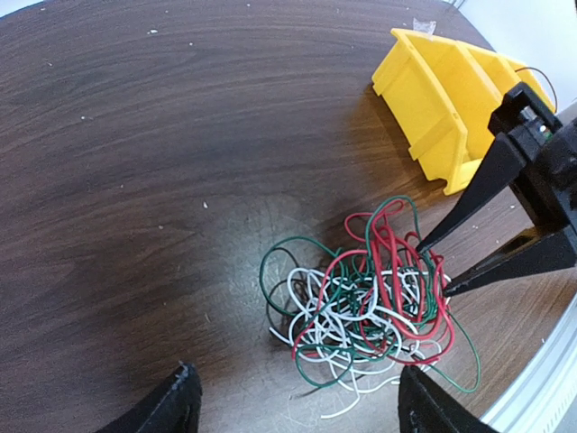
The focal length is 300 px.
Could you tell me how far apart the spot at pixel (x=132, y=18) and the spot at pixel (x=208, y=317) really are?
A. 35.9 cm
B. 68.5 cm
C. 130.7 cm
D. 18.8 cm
A
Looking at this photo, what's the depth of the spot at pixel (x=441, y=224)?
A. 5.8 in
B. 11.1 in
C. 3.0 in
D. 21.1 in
A
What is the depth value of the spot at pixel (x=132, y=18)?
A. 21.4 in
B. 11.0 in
B
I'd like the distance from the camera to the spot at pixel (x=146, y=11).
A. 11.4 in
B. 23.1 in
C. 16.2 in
A
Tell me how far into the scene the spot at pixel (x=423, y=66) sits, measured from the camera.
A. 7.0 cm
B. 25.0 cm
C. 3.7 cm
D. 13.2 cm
B
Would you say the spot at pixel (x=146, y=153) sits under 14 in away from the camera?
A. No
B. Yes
B
